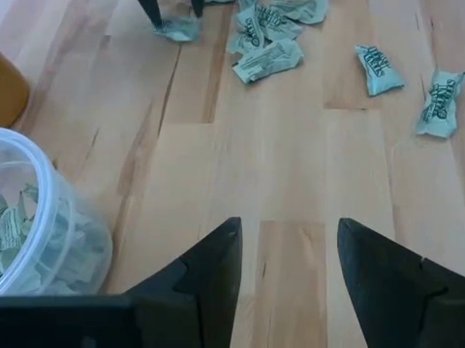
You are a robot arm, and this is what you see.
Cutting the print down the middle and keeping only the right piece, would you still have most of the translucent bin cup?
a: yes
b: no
b

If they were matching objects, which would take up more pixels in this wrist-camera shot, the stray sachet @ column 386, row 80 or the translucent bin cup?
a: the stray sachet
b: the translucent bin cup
b

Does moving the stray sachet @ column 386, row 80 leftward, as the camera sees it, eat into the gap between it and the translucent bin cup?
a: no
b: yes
b

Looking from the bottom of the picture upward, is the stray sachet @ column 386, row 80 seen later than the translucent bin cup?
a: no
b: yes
b

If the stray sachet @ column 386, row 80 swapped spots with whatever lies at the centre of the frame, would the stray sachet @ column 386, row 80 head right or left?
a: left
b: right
a

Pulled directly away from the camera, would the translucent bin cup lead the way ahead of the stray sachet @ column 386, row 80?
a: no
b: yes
a

